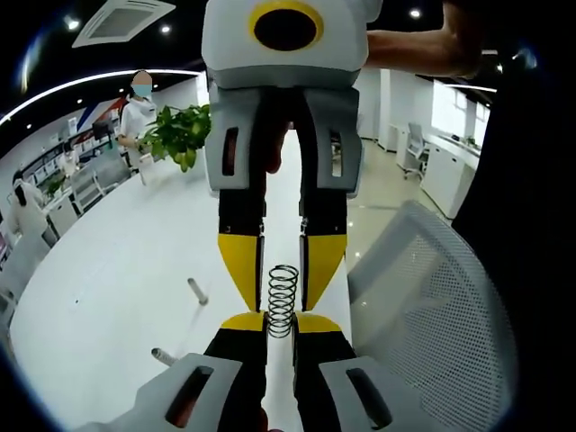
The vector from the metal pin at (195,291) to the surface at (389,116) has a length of 473.8 cm.
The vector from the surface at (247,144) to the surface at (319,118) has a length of 3.9 cm.
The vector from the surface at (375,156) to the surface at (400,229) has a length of 415.5 cm.
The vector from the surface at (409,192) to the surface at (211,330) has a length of 278.8 cm.
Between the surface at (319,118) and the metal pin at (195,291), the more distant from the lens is the metal pin at (195,291).
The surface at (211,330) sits 23.2 cm from the camera.
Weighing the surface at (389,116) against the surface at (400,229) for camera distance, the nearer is the surface at (400,229).
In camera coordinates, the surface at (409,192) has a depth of 221.5 cm.
